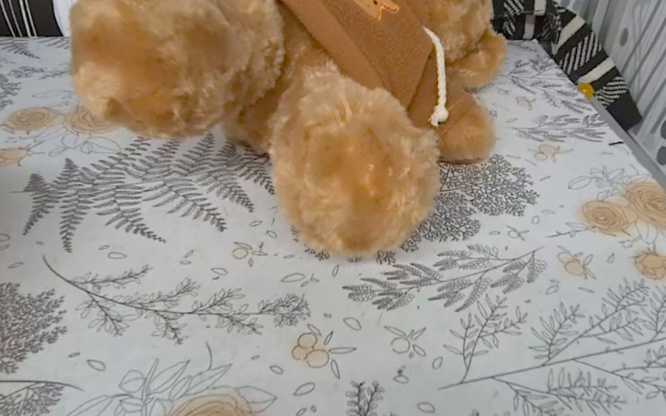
Question: Give me the range from the camera to the point at column 208, row 339. A rough figure will do.
Answer: Around 9 inches

Question: What depth does the camera see the point at column 386, row 67 at? A rough figure will do.
Answer: Around 11 inches

Question: Which is closest to the camera between the point at column 36, row 23 and the point at column 354, row 282?
Answer: The point at column 354, row 282

Question: What's the spatial distance between the point at column 208, row 339 and the point at column 36, row 23? A rough figure will do.
Answer: Around 14 inches

Question: What distance is the point at column 372, row 125 from the camera at? A rough figure will do.
Answer: Around 8 inches

Question: What depth does the camera see the point at column 356, row 11 at? A rough figure will do.
Answer: Around 11 inches

Question: At what distance from the camera does the point at column 424, row 116 appear? A rough figure will do.
Answer: Around 12 inches

